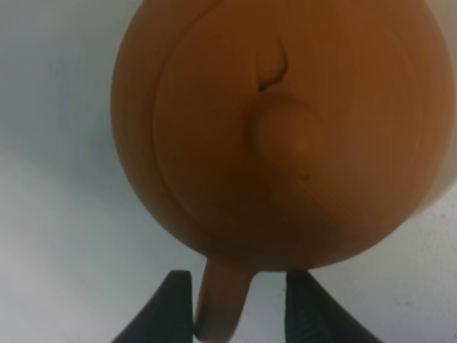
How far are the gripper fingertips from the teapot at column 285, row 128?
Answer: 5.3 centimetres.
